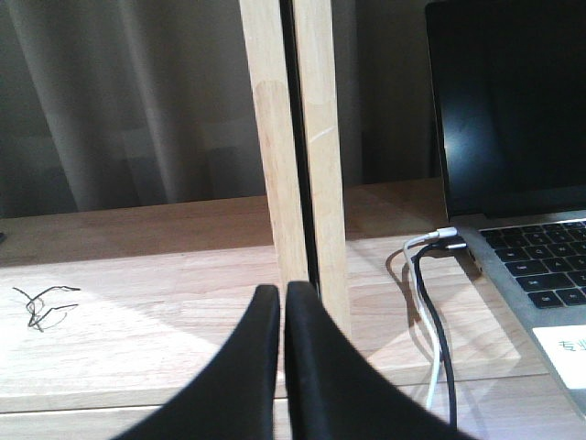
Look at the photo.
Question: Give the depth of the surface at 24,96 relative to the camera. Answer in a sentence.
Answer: The z-distance from the camera to the surface at 24,96 is 643 mm.

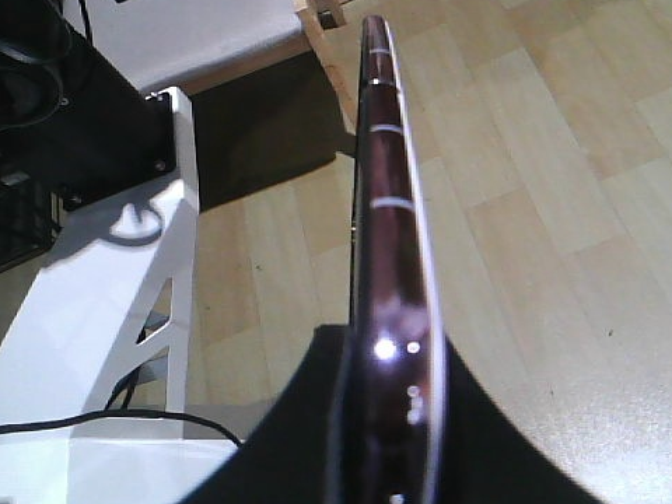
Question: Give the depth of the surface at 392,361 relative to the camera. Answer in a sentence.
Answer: The z-distance from the camera to the surface at 392,361 is 84 mm.

